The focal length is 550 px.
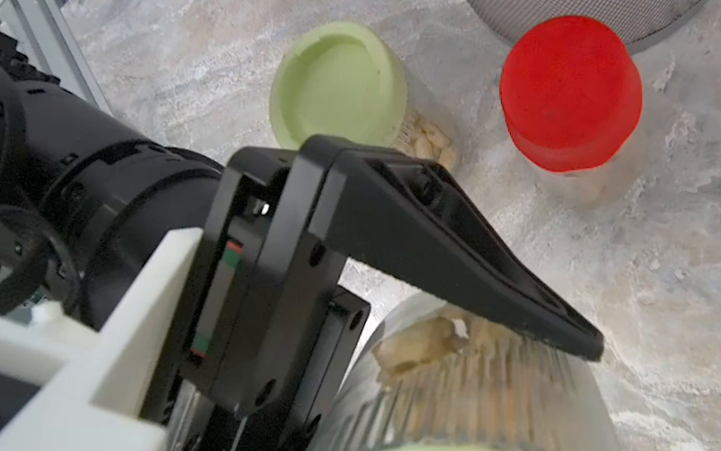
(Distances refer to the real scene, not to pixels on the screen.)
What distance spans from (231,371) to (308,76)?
21.9 cm

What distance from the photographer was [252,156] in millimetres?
143

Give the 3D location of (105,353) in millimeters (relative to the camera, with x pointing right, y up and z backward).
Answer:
(-42, -20, -108)

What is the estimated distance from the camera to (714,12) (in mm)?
334

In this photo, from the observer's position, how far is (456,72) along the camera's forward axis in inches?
16.82

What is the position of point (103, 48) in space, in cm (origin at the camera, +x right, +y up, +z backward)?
(-24.8, 16.9, -62.8)

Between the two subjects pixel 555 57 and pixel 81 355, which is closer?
pixel 81 355

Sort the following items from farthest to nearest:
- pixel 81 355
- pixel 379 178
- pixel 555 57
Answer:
pixel 555 57 → pixel 379 178 → pixel 81 355

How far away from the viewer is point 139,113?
0.59 meters

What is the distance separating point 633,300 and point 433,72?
0.734 ft

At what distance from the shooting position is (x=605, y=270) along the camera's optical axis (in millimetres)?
349

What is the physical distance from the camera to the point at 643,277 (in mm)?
335

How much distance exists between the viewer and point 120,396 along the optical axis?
0.366 ft

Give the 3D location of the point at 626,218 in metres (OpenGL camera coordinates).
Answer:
(0.180, 0.004, -0.346)

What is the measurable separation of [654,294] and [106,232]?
12.06 inches

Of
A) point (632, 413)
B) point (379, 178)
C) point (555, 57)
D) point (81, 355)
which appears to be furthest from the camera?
point (632, 413)

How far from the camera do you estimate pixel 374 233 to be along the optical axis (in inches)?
5.21

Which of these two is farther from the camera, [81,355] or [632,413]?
[632,413]

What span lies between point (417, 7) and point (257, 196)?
14.05 inches

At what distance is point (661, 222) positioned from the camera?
13.17 inches

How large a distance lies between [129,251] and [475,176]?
0.28 meters

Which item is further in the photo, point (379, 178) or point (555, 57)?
point (555, 57)

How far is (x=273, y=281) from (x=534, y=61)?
7.32 inches
